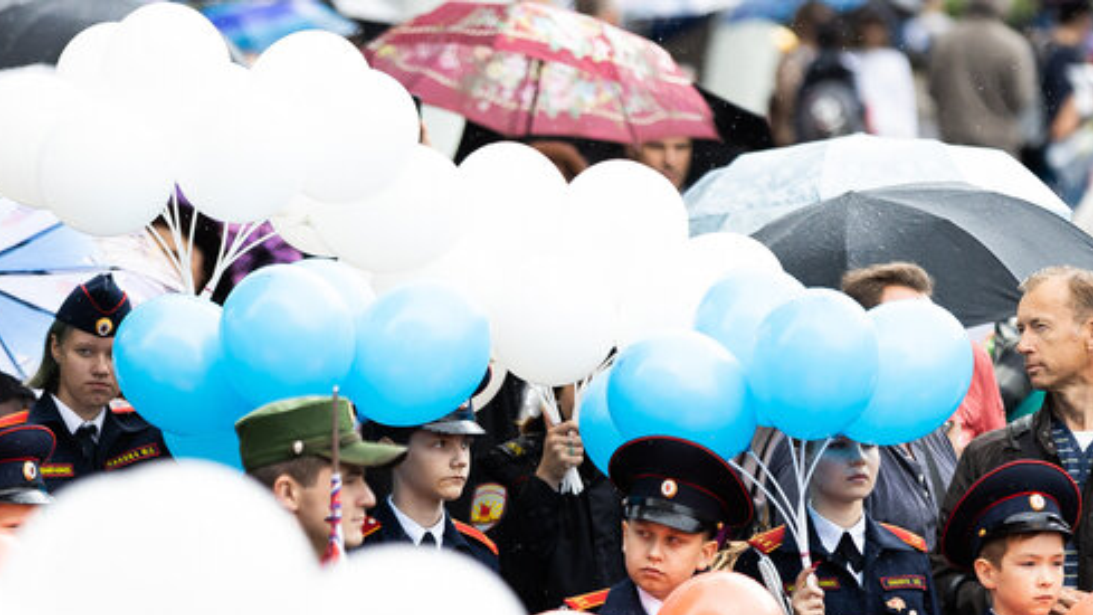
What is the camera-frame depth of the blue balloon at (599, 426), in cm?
1353.9
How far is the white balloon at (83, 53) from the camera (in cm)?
1420.3
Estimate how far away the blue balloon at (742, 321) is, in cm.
1332.0
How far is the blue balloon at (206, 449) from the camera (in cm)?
1287.5
